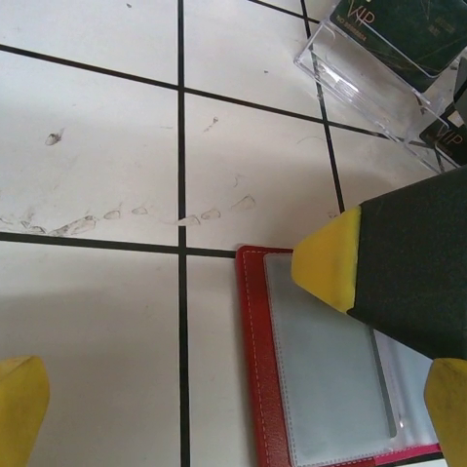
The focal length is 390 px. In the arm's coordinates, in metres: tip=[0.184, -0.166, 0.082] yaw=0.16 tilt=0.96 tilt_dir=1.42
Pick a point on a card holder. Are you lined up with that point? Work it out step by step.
Card holder: pixel (311, 380)
Going straight down, the gripper lands at: (162, 391)
Error right in the picture ~ 0.068 m
Error up in the picture ~ 0.005 m
Picture right, in the arm's axes = (cos(yaw), sin(yaw)) = (cos(0.16), sin(0.16)) = (0.987, 0.159)
Picture up, in the arm's axes = (-sin(yaw), cos(yaw)) = (-0.159, 0.987)
Move = error right * picture right + error up * picture up = 0.068 * (0.987, 0.159) + 0.005 * (-0.159, 0.987) = (0.066, 0.016) m
New position = tip + move = (0.184, -0.166) + (0.066, 0.016) = (0.250, -0.150) m
Distance to move = sqrt(0.066**2 + 0.016**2) = 0.068 m
Lined up (within 0.02 m)? 0.068 >= 0.02, so no
